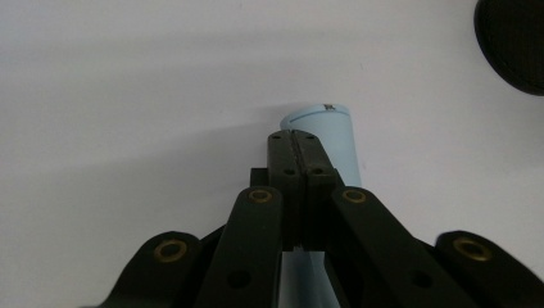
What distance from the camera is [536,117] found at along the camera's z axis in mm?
176

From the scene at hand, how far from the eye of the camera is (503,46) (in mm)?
168

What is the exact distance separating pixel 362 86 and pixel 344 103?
15 mm

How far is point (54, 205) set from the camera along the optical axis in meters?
0.109

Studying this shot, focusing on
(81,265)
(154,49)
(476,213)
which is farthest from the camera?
(476,213)

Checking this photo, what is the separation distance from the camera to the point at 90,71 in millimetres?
122

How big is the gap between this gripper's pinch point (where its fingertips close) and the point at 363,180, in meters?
0.048

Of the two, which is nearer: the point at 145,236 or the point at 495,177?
the point at 145,236

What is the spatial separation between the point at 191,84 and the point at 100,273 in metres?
0.088

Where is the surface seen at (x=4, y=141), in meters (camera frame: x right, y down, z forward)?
(-0.106, -0.005, 0.109)

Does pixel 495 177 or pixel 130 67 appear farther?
pixel 495 177

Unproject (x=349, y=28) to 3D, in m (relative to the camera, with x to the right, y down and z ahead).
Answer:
(0.044, -0.071, 0.157)

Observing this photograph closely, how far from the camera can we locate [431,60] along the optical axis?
0.544 feet

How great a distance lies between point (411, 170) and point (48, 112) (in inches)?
6.80

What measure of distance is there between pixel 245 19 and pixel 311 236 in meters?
0.116

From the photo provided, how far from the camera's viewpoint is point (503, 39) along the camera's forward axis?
16.8cm

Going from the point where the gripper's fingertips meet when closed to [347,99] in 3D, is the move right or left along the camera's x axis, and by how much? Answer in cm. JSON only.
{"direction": "right", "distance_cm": 3.0}

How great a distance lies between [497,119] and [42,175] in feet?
0.779

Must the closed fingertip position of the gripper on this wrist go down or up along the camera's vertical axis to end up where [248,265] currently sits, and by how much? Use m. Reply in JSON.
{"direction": "down", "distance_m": 0.019}

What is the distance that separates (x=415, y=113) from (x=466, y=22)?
81mm

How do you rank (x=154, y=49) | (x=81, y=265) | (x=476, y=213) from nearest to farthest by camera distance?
(x=81, y=265), (x=154, y=49), (x=476, y=213)

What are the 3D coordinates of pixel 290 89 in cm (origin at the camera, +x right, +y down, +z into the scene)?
(0.9, -3.3, 14.1)

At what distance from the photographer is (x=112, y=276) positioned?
10.9 centimetres

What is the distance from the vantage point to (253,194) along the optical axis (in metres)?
0.071

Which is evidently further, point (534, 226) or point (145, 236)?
point (534, 226)

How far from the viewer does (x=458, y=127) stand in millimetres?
161

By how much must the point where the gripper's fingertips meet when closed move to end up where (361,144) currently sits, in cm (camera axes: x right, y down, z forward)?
(3.6, -0.7, 3.3)
